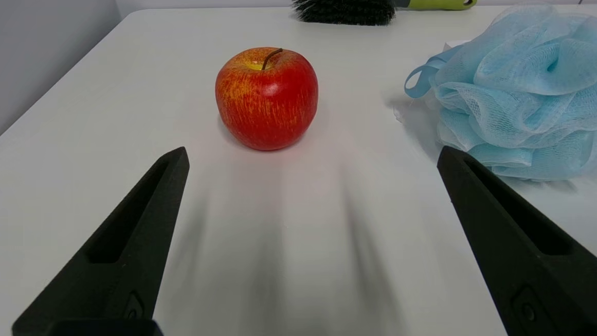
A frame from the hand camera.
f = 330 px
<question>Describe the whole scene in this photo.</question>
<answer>A red apple sits on a white surface between two black gripper fingers, with a light blue bath pouf to the right. Part of a brush with black bristles and a green handle shows at the top edge.</answer>
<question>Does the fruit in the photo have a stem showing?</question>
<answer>Yes, a dark stem shows at the top of the fruit.</answer>
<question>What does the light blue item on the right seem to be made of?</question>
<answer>Soft plastic mesh netting</answer>
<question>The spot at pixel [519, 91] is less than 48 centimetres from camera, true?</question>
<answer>Yes.</answer>
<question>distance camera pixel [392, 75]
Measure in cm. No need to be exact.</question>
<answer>38 centimetres.</answer>
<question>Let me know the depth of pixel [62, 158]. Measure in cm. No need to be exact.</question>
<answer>27 centimetres.</answer>
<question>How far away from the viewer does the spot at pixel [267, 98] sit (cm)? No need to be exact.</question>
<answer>24 centimetres.</answer>
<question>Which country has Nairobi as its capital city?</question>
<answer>Nairobi is the capital of Kenya.</answer>
